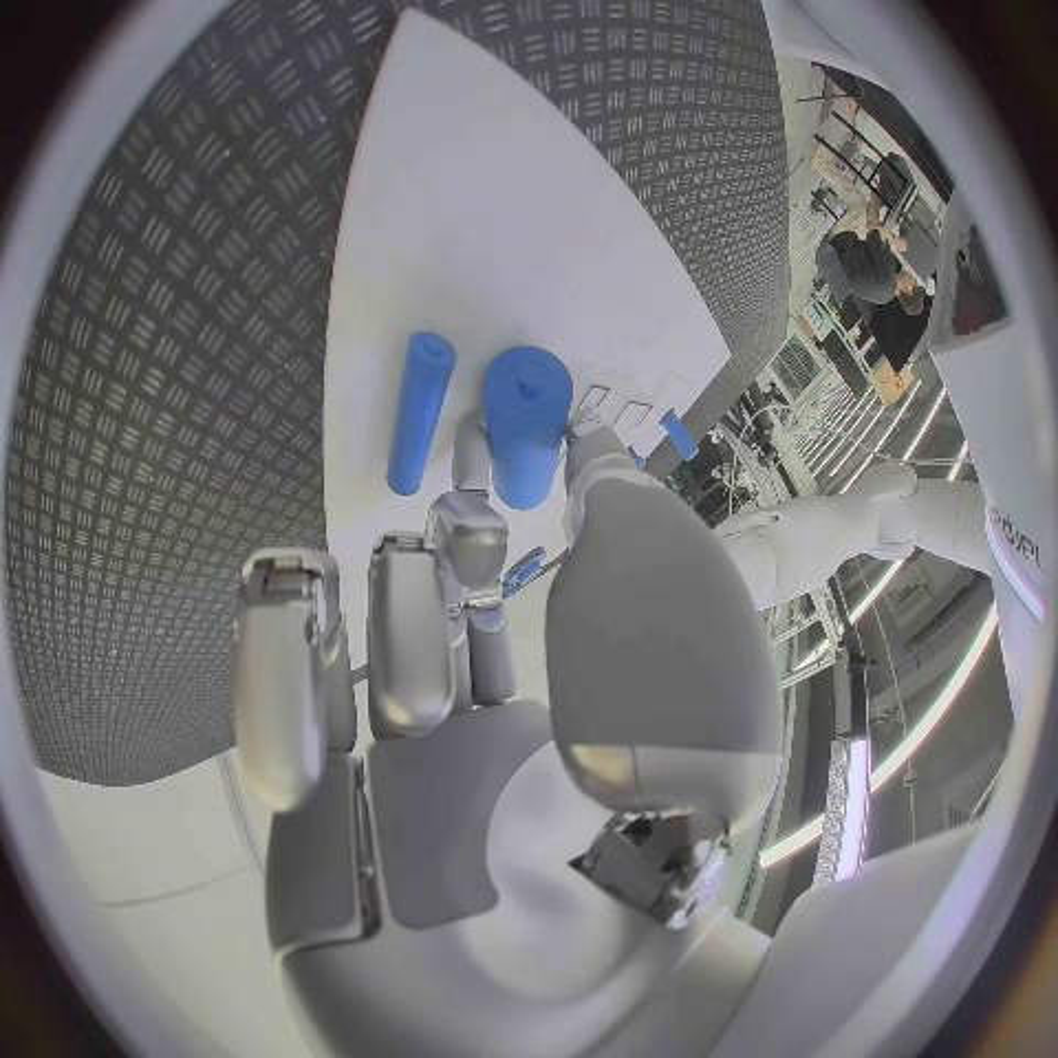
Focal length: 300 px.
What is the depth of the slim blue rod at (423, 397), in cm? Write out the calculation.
True size ≈ 4.8 cm
Edges: (405, 495), (435, 333)
Size in pixels = √((435 - 405)² + (495 - 333)²) = 165 px
Depth = focal length × true size / size in pixels = 300 × 4.8 / 165 = 8.7 cm
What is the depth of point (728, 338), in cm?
23.5
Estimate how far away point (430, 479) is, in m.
0.139
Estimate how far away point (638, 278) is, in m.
0.115
